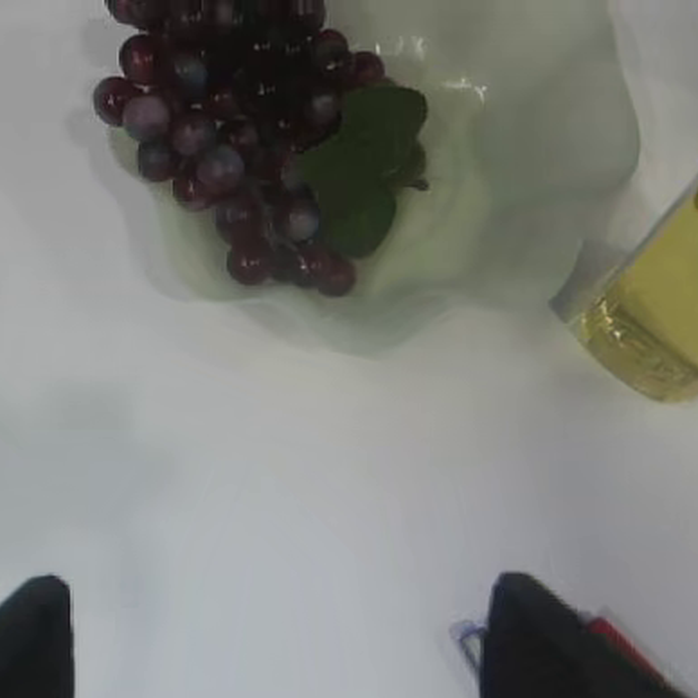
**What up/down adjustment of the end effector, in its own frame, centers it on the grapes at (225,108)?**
Up by 5.5 centimetres

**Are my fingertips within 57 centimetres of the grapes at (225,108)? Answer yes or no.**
Yes

